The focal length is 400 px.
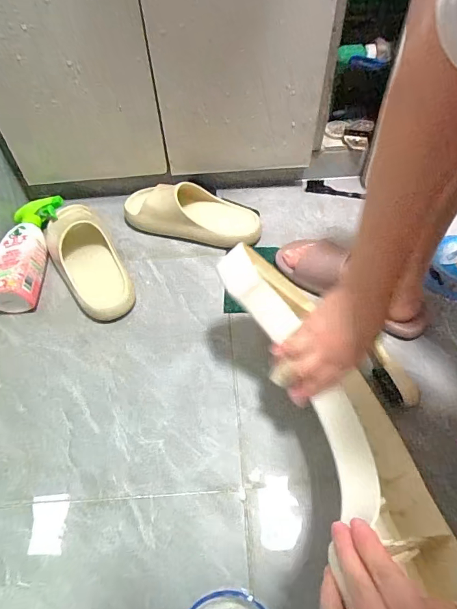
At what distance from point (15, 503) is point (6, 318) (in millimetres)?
295

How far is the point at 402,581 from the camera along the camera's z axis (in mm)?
252

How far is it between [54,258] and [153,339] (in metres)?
0.250

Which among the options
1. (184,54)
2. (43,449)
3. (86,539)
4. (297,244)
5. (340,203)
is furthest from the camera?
(340,203)

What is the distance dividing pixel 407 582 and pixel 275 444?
0.312m

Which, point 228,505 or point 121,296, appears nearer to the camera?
point 228,505

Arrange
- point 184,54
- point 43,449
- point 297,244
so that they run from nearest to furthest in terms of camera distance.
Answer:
point 43,449 < point 184,54 < point 297,244

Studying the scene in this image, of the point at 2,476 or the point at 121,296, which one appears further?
the point at 121,296

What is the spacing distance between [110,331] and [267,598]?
0.426m

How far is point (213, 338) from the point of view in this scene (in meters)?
0.647

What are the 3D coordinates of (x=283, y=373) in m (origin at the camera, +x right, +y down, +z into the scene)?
(0.065, 0.082, 0.472)

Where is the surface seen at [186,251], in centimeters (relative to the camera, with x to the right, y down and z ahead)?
(-7.9, -10.1, 75.1)

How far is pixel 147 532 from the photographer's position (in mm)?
496

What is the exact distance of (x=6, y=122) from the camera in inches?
25.95

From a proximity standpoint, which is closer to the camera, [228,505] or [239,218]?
[228,505]

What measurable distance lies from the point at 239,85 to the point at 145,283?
14.77 inches

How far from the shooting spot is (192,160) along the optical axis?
766 mm

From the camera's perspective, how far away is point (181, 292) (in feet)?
2.277

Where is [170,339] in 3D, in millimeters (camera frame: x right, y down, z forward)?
(-94, 57, 641)

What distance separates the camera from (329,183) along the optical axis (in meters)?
0.839

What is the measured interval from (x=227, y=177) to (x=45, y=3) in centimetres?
40.0

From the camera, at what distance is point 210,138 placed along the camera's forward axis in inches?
29.16

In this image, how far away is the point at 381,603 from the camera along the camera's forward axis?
0.822 ft
